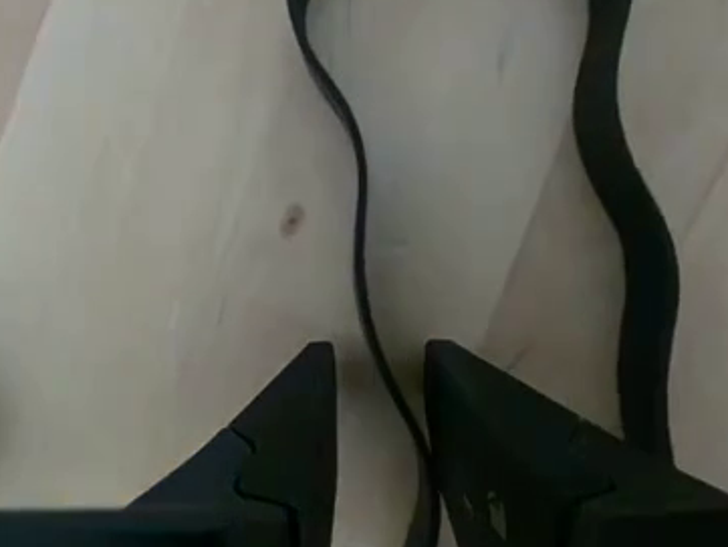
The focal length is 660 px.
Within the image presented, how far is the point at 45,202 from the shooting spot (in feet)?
0.37

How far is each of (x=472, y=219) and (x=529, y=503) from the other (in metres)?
0.05

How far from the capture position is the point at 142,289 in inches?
4.46

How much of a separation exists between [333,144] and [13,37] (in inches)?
2.46

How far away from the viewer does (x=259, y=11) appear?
11.3 centimetres

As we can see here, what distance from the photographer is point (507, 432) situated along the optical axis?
0.07m

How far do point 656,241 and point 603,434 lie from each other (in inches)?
1.88

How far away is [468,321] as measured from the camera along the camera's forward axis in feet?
0.37

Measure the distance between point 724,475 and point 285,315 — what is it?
0.253 ft

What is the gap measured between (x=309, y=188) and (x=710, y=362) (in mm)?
73

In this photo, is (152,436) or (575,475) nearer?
(575,475)

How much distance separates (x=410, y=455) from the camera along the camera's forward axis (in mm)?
113

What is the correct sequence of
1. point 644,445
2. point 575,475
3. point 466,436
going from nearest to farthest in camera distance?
point 575,475, point 466,436, point 644,445

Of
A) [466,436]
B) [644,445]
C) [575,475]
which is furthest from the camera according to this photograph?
[644,445]

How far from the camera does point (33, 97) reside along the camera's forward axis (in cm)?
11.3

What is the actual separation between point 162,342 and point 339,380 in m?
0.03

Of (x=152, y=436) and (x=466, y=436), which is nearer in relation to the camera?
(x=466, y=436)

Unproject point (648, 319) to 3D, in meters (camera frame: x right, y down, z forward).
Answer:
(0.046, 0.008, 0.111)

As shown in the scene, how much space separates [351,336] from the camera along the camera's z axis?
0.11 m

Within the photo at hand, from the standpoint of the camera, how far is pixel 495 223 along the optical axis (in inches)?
4.42

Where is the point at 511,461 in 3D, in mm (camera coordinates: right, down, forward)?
(16, 20, 73)

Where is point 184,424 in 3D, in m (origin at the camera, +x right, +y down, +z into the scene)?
(-0.032, 0.026, 0.113)
